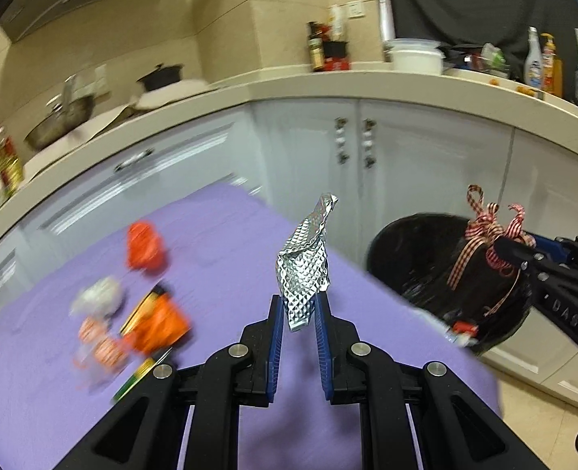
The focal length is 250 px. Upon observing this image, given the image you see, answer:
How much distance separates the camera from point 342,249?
80.8 cm

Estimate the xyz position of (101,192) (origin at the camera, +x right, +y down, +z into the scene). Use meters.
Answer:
(-0.504, -0.118, 0.521)

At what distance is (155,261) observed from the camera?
254mm

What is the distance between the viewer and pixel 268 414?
136mm

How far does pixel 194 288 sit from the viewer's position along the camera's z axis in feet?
0.789

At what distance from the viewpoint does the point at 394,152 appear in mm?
493

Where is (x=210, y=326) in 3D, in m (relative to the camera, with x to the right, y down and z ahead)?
(-0.069, 0.080, 0.200)

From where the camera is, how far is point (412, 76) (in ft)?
1.125

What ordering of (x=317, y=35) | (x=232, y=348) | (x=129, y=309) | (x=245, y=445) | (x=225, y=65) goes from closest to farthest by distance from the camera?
(x=232, y=348) → (x=245, y=445) → (x=129, y=309) → (x=317, y=35) → (x=225, y=65)

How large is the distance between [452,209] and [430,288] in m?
0.181

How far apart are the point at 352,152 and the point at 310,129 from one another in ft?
0.466

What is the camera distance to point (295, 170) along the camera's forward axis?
0.772 metres

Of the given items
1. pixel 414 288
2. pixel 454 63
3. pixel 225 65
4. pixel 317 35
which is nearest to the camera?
pixel 414 288

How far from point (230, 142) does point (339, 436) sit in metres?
0.797

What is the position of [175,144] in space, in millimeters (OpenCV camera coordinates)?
(-326, -260, 625)

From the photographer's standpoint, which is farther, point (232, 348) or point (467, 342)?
point (467, 342)

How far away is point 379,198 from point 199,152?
0.532m

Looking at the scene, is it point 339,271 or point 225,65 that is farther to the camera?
point 225,65

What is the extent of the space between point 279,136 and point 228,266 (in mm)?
590

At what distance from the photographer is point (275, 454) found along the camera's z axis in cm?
11.1

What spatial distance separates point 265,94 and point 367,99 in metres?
0.332

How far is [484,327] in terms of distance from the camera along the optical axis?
0.308 m

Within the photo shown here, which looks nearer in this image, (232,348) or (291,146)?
(232,348)
